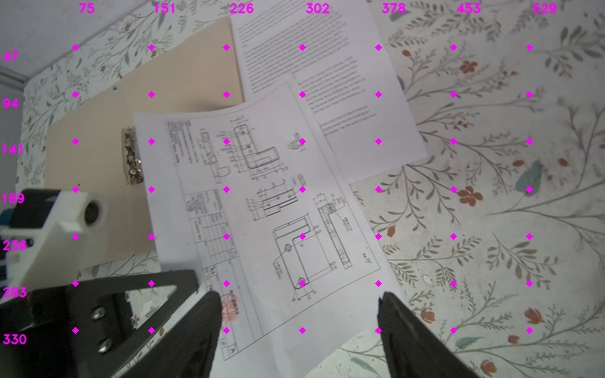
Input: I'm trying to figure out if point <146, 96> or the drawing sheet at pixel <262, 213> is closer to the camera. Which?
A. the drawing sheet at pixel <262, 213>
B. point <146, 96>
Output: A
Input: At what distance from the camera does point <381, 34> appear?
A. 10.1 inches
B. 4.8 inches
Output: A
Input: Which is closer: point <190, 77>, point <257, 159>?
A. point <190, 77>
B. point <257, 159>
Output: B
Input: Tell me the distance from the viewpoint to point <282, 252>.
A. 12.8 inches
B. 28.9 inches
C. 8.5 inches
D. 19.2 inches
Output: C
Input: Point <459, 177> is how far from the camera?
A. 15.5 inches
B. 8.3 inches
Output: B
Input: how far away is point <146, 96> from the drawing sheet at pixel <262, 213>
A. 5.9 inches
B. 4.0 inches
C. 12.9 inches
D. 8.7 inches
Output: C
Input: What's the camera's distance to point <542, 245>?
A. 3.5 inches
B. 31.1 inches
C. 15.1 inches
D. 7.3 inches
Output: D
